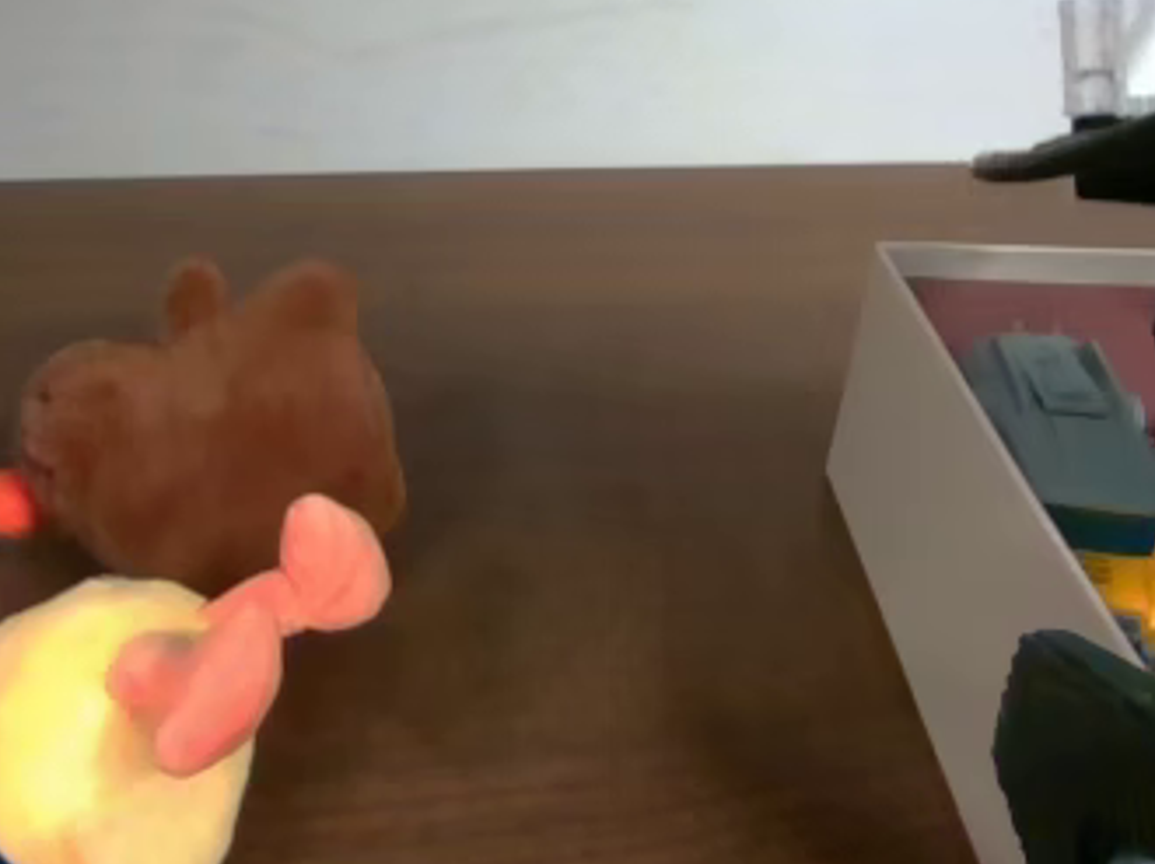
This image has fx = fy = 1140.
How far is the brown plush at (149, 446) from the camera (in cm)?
34.8
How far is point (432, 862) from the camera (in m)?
0.270
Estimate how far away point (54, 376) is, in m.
0.342
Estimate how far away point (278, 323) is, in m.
0.336
